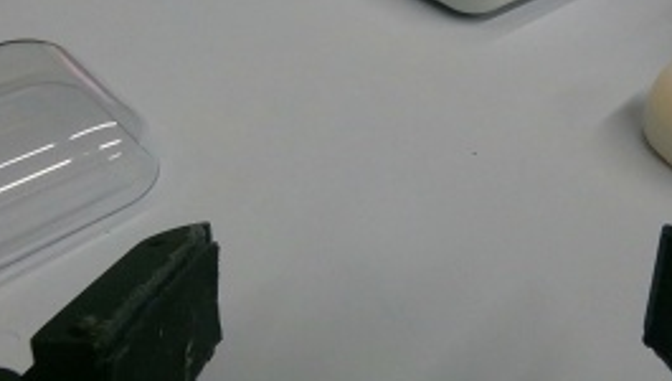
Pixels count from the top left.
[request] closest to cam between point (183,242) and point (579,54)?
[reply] Point (183,242).
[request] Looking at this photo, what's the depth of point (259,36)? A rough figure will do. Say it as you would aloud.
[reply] Thirty centimetres.
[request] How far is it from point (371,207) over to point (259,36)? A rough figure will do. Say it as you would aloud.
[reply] Thirteen centimetres.
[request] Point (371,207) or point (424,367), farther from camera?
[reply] Point (371,207).
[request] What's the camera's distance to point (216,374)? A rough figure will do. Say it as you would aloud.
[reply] Seventeen centimetres.
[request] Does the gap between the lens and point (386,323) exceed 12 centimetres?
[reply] Yes.
